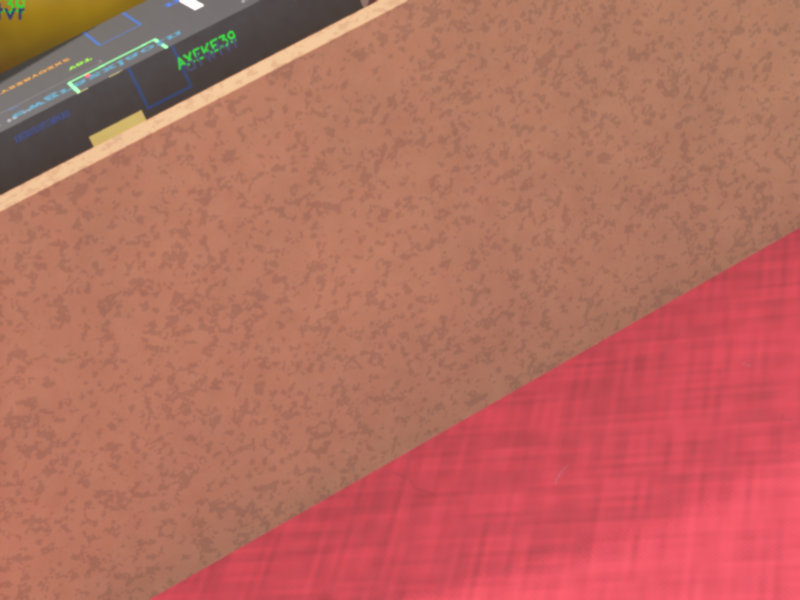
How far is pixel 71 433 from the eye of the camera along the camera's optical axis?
417 millimetres

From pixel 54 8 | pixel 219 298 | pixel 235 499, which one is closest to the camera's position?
pixel 219 298

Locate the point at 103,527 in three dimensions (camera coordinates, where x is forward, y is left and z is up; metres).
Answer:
(0.434, 0.074, -0.057)

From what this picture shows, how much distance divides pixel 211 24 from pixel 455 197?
0.250ft

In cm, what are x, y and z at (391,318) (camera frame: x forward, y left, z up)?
(44.2, 0.2, -0.5)

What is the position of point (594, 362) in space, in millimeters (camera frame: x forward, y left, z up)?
(470, -52, -17)

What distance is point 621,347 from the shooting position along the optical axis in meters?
0.47

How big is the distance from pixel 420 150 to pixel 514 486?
0.09 metres

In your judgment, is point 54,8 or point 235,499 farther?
point 54,8

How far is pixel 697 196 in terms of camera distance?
0.47 m

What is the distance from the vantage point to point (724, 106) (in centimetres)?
45.7

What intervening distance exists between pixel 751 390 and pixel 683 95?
7.8cm

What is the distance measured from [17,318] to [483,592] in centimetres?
12.8

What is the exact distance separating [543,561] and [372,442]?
62mm

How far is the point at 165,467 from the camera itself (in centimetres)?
43.3

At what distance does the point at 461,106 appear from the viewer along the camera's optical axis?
1.382 feet

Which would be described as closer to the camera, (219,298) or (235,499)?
(219,298)

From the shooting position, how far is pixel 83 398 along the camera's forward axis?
41.4 centimetres

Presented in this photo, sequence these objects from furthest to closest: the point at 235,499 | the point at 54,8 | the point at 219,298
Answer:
the point at 54,8, the point at 235,499, the point at 219,298

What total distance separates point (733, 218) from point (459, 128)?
0.311ft

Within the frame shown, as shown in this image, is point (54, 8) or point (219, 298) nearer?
point (219, 298)

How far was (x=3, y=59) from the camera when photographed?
504mm

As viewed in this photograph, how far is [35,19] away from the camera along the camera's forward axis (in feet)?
1.63
